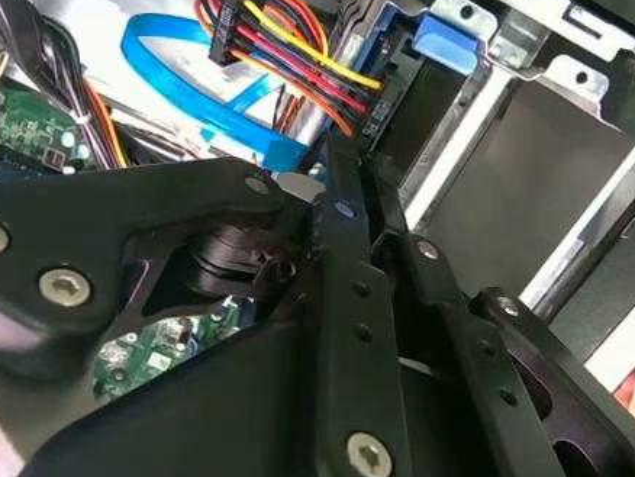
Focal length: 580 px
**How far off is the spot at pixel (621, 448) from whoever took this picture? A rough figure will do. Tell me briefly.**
92 mm or so.

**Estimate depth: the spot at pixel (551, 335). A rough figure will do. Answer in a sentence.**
The spot at pixel (551, 335) sits about 117 mm away.

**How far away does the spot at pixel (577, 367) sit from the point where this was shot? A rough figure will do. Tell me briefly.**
About 110 mm.

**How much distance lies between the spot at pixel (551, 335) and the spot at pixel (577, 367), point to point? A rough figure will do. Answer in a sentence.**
I get 9 mm.

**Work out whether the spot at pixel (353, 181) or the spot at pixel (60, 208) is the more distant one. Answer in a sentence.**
It would be the spot at pixel (353, 181).

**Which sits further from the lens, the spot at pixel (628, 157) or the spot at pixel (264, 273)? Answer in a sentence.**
That would be the spot at pixel (628, 157).

